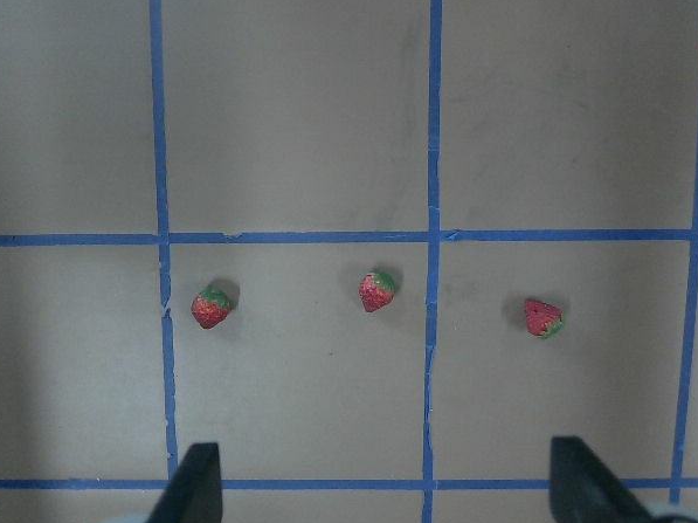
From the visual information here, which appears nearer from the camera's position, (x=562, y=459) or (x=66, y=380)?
(x=562, y=459)

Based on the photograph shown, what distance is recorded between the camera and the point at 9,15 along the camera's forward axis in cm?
46.0

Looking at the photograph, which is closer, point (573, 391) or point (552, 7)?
point (552, 7)

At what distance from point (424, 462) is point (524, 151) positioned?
11.86 inches

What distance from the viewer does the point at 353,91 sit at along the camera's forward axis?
1.544 feet

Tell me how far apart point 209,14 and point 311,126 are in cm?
12.8

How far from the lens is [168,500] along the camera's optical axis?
4.57 inches

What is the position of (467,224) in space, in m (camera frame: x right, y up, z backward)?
(0.106, 0.034, -0.487)

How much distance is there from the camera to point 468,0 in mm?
460

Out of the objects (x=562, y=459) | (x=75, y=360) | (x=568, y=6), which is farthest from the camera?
(x=75, y=360)

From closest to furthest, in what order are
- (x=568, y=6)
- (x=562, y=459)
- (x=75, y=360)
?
(x=562, y=459), (x=568, y=6), (x=75, y=360)

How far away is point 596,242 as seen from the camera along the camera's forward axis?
0.490 metres

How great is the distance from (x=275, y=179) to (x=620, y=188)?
306 millimetres

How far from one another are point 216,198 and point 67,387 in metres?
0.229

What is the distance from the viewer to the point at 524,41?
0.465m

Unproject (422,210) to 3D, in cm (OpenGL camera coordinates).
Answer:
(6.6, 4.6, -48.5)

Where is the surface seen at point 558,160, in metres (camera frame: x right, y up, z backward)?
(0.184, 0.089, -0.480)

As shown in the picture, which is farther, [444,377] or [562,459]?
[444,377]

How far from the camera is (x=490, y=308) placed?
498mm

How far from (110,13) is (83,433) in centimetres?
38.3

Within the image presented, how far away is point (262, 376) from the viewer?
0.505 m

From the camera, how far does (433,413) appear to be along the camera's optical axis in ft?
1.675

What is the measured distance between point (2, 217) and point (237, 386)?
26.2 centimetres
